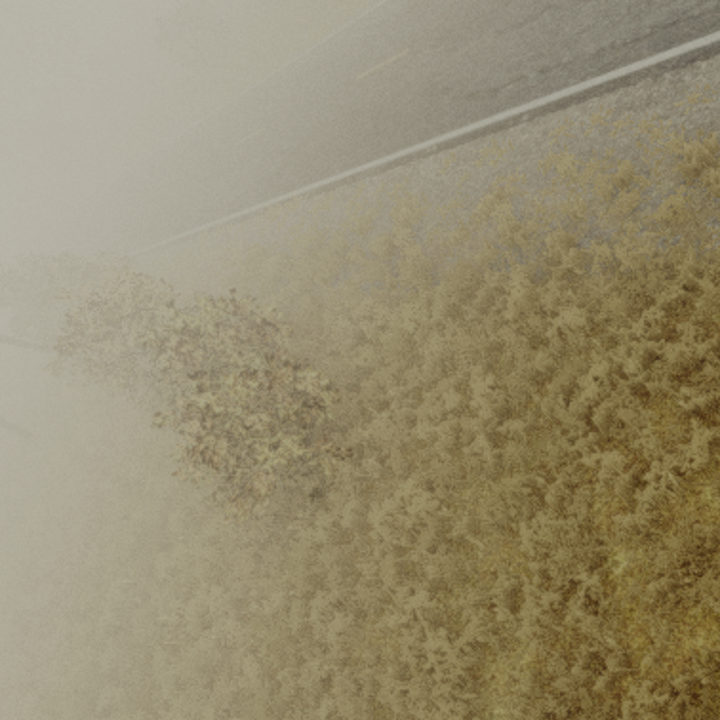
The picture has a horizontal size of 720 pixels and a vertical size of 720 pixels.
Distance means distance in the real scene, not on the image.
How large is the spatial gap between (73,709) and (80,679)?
1318mm

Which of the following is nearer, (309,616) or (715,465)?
(715,465)

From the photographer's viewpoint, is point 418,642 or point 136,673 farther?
point 136,673

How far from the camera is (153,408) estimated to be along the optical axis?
1682cm

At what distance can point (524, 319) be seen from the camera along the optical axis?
8.89 m

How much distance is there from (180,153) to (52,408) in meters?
12.6

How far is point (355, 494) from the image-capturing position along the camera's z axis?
996 centimetres

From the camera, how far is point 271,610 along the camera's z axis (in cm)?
1006

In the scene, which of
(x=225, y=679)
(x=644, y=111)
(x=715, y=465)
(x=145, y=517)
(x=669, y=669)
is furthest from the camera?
(x=145, y=517)

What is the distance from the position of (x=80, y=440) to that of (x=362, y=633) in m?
15.9

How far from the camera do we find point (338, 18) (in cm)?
2332

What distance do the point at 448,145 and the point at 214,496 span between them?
8.44m

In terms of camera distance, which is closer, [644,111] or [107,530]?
[644,111]

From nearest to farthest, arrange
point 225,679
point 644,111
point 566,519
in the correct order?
point 566,519 < point 644,111 < point 225,679

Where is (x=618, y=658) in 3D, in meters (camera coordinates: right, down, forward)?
(2.66, 3.08, 5.69)

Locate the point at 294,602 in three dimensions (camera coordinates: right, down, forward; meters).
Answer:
(-0.98, 3.84, 9.55)

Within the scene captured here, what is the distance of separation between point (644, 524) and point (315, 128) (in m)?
15.9

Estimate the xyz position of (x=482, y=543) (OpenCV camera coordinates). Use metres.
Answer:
(1.70, 2.52, 7.97)

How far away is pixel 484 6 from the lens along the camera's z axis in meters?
14.5

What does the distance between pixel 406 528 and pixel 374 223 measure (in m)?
7.64

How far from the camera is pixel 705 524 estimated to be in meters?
5.89
